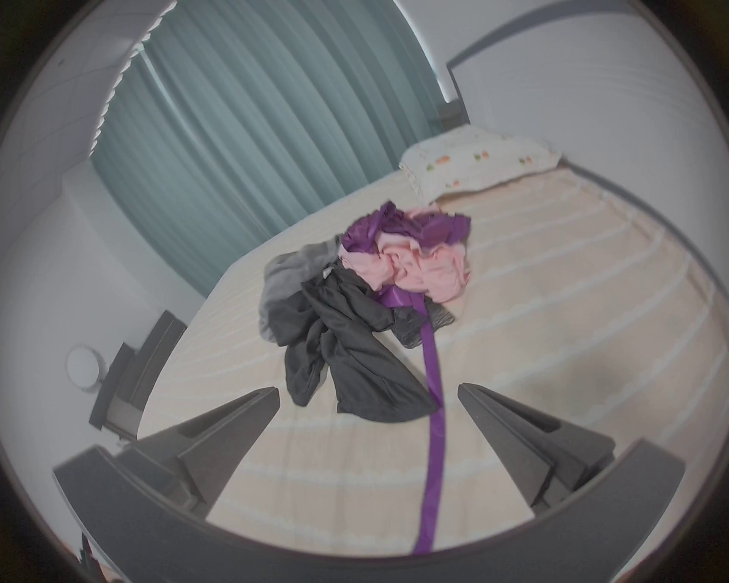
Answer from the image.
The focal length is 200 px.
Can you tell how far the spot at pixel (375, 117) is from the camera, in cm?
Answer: around 103.3 centimetres
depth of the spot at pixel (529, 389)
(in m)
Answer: around 0.158 metres
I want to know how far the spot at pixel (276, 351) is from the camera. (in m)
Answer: around 0.407 metres
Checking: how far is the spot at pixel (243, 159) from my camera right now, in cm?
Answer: around 118.7 centimetres
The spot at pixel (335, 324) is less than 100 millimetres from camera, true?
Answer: nope
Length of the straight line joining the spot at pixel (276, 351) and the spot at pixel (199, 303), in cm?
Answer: around 275.3 centimetres
